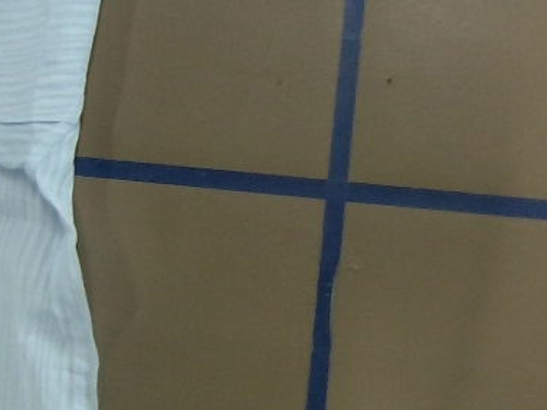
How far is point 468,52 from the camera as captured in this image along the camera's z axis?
0.33m

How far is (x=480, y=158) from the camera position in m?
0.32

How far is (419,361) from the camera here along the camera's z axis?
316 millimetres

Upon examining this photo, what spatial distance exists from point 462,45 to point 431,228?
0.09 m

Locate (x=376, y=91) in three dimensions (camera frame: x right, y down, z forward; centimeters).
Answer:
(5.1, -5.6, 32.8)

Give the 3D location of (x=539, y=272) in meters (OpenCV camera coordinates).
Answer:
(0.127, 0.032, 0.316)

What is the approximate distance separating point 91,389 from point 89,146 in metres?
0.12

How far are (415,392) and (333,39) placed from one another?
177mm

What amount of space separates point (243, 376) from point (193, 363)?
2.5 cm

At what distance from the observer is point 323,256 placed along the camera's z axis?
324mm

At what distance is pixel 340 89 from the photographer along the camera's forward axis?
33.0cm

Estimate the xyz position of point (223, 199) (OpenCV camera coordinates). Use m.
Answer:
(-0.025, -0.003, 0.329)

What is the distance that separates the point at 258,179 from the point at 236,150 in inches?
0.71

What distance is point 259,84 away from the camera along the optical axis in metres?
0.33

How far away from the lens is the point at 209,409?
0.32 m

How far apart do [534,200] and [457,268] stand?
0.163ft

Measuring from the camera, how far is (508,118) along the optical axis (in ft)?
1.06

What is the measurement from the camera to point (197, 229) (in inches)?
12.95
